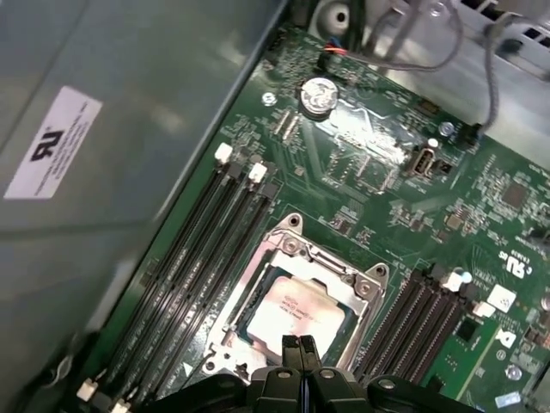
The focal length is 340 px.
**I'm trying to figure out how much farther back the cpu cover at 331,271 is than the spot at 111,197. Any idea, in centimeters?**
5.8 centimetres

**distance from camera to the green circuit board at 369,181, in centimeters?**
19.0 centimetres

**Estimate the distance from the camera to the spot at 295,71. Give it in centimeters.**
19.1 centimetres

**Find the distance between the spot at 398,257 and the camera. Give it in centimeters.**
18.9 centimetres

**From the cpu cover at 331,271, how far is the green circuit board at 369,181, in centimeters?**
5.4 centimetres

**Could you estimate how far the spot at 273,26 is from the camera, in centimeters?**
18.6 centimetres

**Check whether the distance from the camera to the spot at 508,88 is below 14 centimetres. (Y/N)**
N

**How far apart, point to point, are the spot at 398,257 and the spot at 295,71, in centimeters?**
11.9 centimetres

